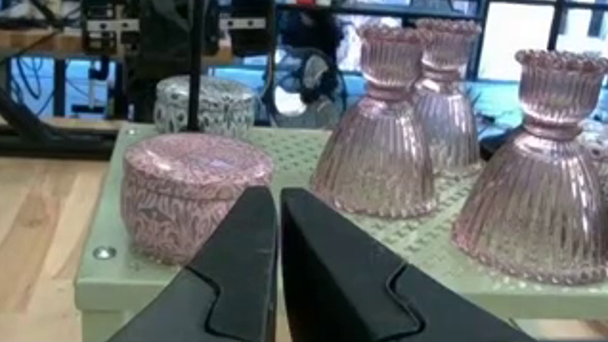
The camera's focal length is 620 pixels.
- the surface at (209,276) or the surface at (369,58) farther away: the surface at (369,58)
- true distance the surface at (369,58) to the surface at (167,310): 0.271m
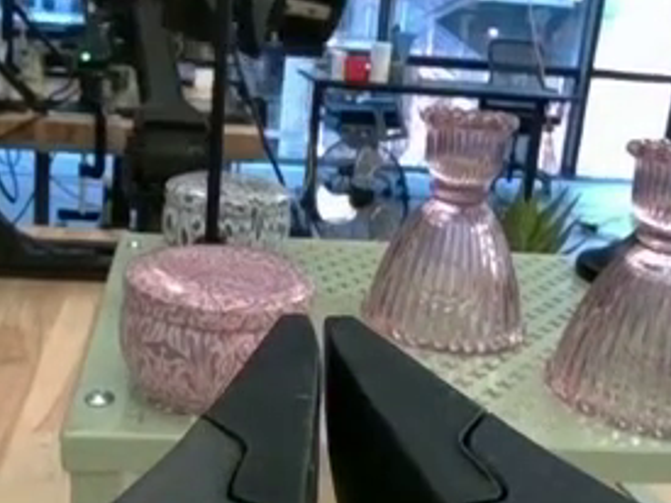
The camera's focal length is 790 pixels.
- the surface at (262,411) or the surface at (323,196) farther away: the surface at (323,196)
- true distance the surface at (552,91) to the surface at (81,494): 4.329m
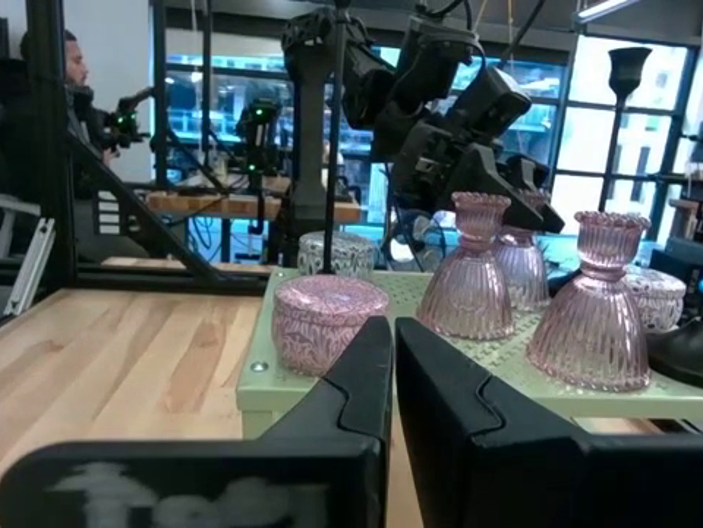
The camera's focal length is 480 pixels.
- the surface at (207,308) or the surface at (131,336) farther away: the surface at (207,308)
- true distance the surface at (380,345) to the surface at (144,330): 0.584m
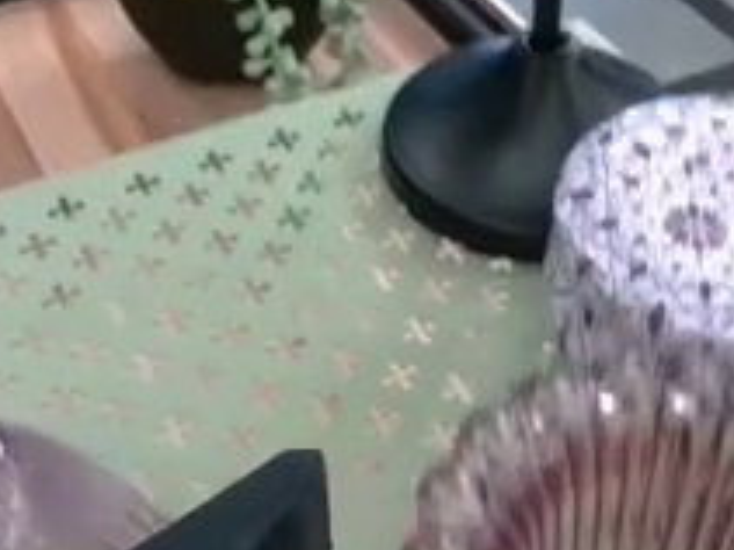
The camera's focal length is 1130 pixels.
- the surface at (387,172) or the surface at (533,367) farther away: the surface at (387,172)
- true distance the surface at (600,26) to the surface at (711,40): 0.203m
